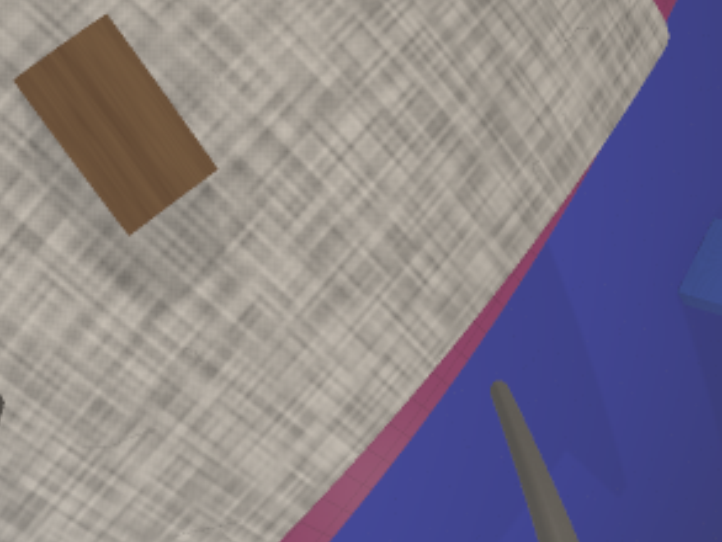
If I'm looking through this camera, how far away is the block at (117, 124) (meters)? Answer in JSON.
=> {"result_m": 0.167}
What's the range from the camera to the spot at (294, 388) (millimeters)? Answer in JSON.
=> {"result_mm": 230}
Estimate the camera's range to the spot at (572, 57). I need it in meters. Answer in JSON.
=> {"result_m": 0.264}
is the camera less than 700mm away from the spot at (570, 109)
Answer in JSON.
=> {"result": true}
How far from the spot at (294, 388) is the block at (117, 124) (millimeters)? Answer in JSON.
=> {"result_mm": 119}
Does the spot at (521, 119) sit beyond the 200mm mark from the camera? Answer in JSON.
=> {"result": true}
